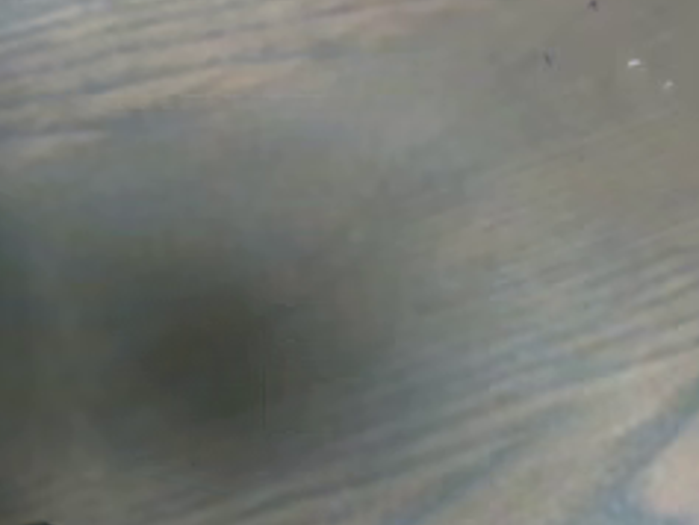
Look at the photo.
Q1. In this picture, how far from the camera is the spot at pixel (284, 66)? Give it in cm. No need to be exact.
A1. 41 centimeters.

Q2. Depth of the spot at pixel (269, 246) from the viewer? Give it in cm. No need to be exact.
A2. 37 centimeters.

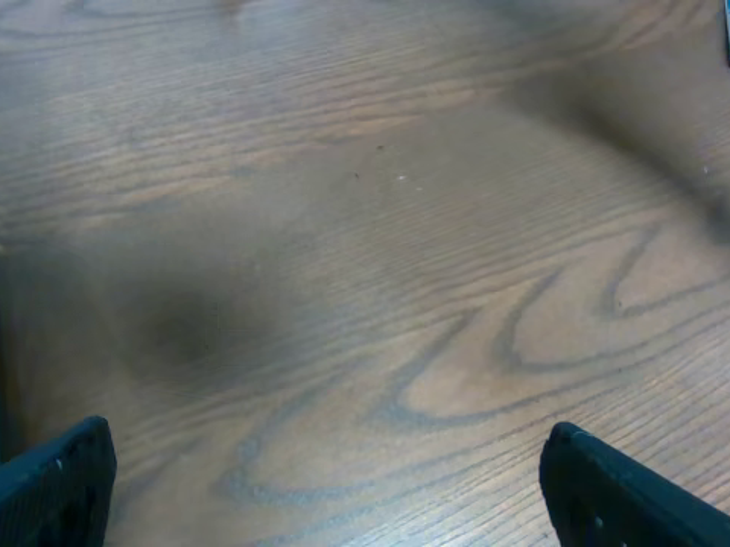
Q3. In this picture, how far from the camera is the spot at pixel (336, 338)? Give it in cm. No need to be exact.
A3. 35 centimeters.

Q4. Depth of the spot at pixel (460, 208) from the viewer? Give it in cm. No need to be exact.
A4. 42 centimeters.

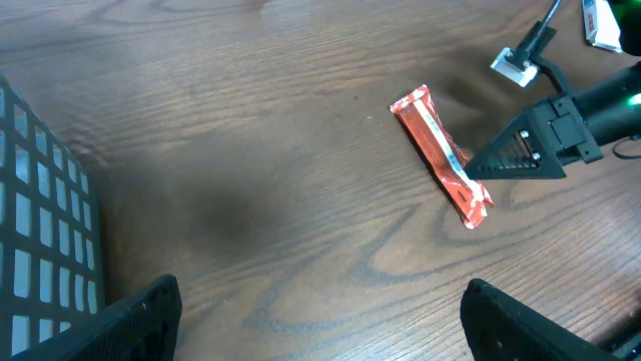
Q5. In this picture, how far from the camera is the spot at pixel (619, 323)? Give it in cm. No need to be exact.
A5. 34 centimeters.

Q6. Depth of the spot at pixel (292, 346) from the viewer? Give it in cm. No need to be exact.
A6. 30 centimeters.

